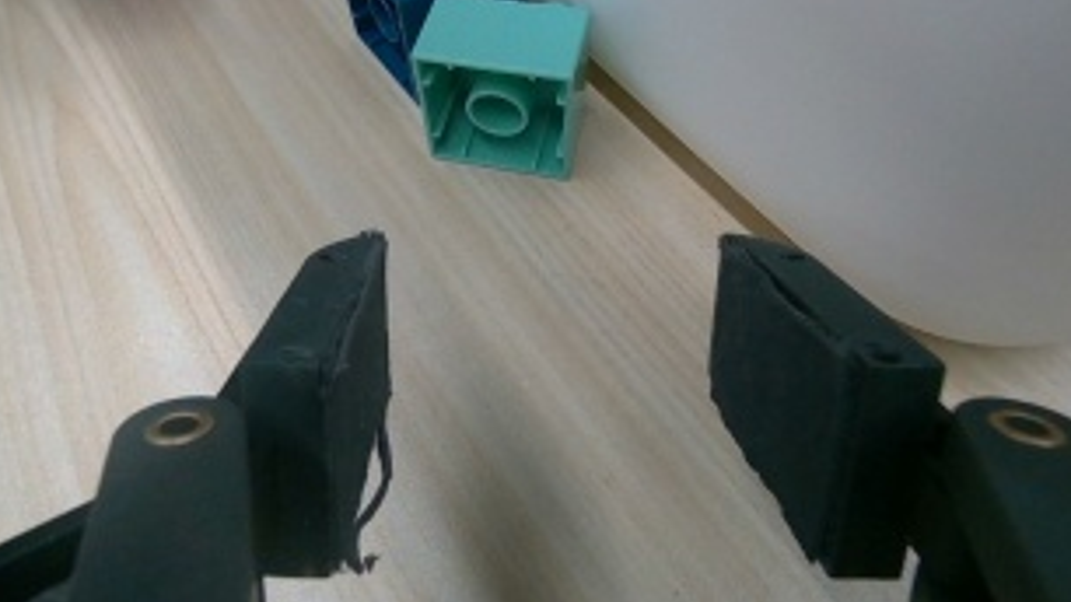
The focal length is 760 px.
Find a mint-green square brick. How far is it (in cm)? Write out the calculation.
Position in the image: (498, 54)
Edges: (415, 73), (578, 93)
Span in pixels = √((578 - 415)² + (93 - 73)²) = 164 px
Physical span ≈ 3.3 cm
Distance from the camera = focal length × physical span / span in pixels = 760 × 3.3 / 164 = 15.3 cm
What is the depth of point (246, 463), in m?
0.06
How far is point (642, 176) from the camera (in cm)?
16.5
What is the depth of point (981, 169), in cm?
10.3
